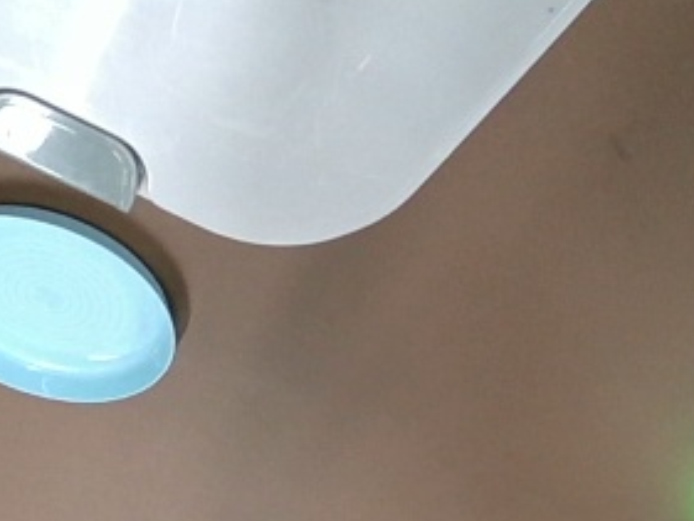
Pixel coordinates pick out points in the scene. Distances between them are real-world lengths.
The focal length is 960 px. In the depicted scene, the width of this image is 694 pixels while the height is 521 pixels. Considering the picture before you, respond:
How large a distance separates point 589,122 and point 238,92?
0.24 meters

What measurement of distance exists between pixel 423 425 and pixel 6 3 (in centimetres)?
48.4

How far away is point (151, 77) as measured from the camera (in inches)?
12.95

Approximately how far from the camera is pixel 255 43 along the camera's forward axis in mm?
316

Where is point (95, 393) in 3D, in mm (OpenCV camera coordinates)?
(-192, 101, 709)

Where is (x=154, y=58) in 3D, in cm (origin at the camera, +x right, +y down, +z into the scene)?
(-6.4, -6.6, 32.3)

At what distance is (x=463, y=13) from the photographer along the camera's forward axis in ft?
1.00

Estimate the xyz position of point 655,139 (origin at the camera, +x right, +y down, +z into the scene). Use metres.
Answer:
(0.157, -0.060, 0.517)

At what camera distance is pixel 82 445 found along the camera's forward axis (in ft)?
2.59

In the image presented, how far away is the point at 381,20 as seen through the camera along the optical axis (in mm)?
308

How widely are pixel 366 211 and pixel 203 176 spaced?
0.06 metres

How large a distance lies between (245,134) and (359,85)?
1.78 inches

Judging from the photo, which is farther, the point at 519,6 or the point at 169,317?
the point at 169,317

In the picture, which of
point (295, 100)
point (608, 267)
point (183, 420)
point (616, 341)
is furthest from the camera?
point (183, 420)

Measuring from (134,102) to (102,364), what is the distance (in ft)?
1.32

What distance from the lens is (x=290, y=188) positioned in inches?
14.08

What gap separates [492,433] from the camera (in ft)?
2.35

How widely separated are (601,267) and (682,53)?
0.480 ft

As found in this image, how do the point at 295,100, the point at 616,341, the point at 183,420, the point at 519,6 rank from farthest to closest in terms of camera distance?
the point at 183,420, the point at 616,341, the point at 295,100, the point at 519,6

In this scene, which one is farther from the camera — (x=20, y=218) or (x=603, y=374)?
(x=603, y=374)

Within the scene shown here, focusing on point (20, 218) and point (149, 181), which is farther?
point (20, 218)

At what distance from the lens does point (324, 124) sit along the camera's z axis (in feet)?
1.10

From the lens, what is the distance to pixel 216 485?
814 millimetres
